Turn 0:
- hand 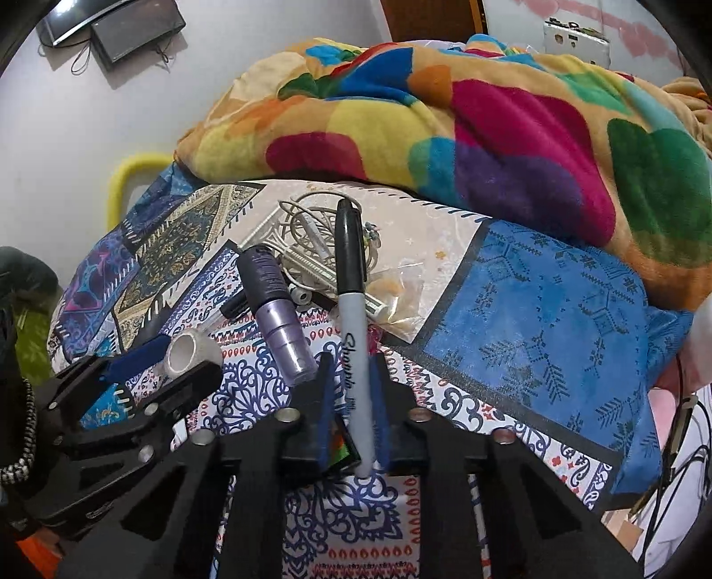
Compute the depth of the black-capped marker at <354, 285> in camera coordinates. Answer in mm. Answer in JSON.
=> {"result_mm": 121}
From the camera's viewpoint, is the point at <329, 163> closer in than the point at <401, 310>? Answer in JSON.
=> {"result": false}
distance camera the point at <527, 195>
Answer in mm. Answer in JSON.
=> {"result_mm": 173}
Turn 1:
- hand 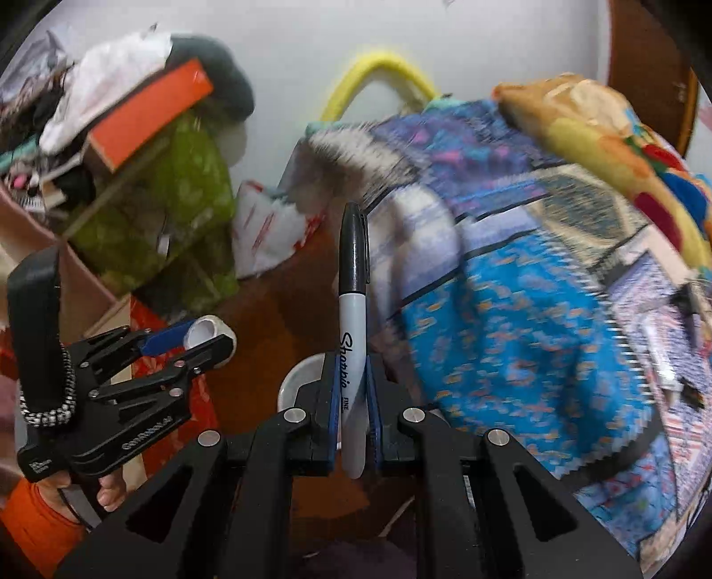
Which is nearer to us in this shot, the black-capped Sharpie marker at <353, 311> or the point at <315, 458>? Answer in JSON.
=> {"result": "point at <315, 458>"}
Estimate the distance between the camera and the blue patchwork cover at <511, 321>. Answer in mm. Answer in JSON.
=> {"result_mm": 223}
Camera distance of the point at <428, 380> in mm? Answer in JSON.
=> {"result_mm": 271}
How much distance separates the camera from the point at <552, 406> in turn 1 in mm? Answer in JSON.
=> {"result_mm": 194}
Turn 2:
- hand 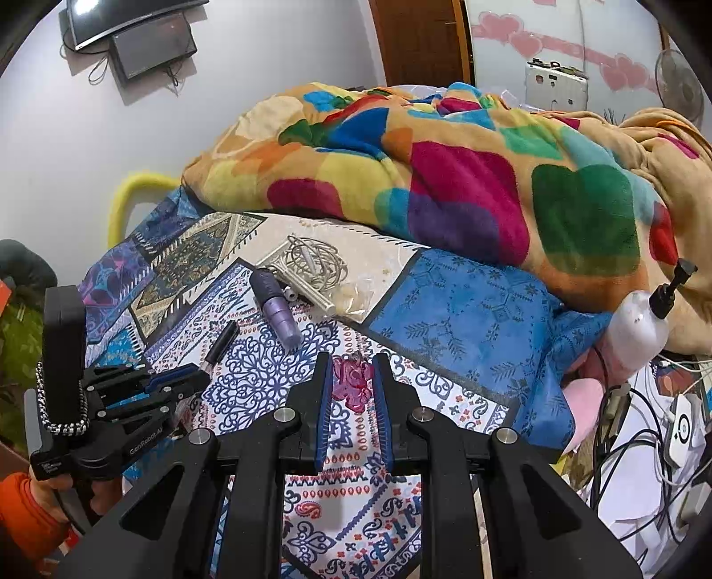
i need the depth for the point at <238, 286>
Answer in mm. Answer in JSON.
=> {"result_mm": 291}
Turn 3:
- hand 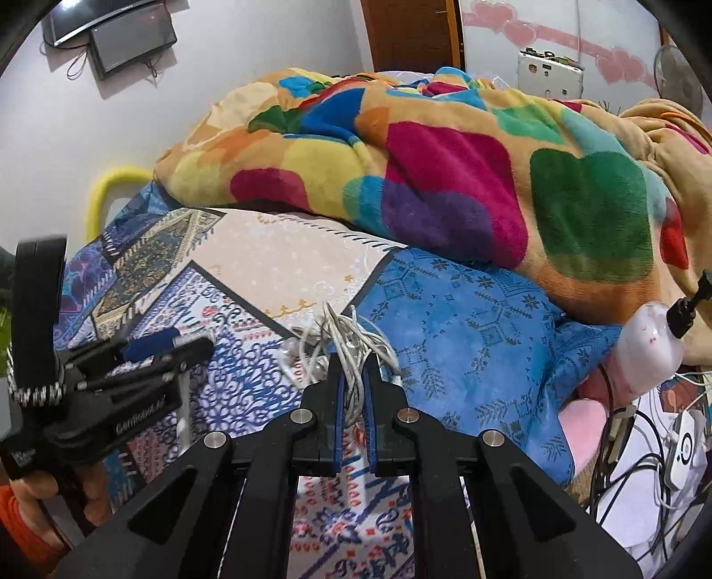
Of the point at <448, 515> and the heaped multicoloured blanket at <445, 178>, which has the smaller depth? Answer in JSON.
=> {"result": "point at <448, 515>"}
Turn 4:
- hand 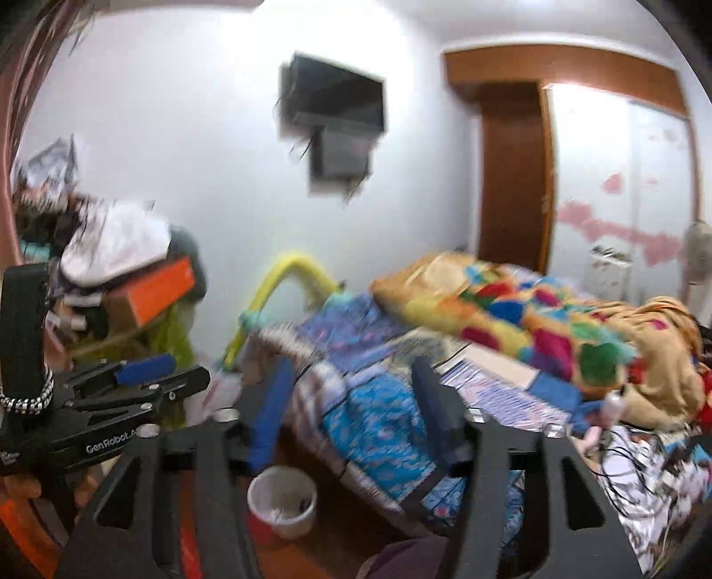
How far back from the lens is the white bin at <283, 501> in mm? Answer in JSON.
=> {"result_mm": 675}
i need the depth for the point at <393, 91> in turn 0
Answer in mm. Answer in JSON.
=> {"result_mm": 249}
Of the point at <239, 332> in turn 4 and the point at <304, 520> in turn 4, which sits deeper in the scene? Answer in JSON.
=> {"result": "point at <239, 332> in turn 4"}
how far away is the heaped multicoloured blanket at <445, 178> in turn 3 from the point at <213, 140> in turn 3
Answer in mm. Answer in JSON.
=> {"result_mm": 461}
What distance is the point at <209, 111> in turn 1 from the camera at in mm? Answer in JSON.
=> {"result_mm": 624}
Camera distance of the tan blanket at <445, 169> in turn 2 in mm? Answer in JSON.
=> {"result_mm": 284}
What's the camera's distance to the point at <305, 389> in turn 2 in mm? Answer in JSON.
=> {"result_mm": 92}
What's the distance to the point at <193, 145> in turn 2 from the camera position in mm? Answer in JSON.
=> {"result_mm": 1068}
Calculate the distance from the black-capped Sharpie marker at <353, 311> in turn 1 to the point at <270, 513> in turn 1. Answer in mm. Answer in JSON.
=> {"result_mm": 88}
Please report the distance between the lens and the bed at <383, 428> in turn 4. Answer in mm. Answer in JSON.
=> {"result_mm": 514}
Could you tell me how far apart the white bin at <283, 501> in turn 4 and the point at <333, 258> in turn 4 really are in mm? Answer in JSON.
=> {"result_mm": 1358}
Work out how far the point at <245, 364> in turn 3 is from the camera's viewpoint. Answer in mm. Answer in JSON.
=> {"result_mm": 180}
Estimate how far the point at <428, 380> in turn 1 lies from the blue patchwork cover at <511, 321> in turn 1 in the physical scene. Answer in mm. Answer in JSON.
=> {"result_mm": 106}
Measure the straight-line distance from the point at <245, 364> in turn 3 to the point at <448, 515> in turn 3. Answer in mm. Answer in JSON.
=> {"result_mm": 169}
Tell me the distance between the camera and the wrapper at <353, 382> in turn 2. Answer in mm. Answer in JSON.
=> {"result_mm": 128}
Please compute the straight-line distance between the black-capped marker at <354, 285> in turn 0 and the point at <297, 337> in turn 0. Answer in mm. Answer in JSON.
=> {"result_mm": 43}
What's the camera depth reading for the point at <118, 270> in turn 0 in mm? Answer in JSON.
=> {"result_mm": 304}
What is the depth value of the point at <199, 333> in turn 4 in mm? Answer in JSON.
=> {"result_mm": 1212}
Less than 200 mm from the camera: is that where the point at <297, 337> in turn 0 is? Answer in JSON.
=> {"result": true}
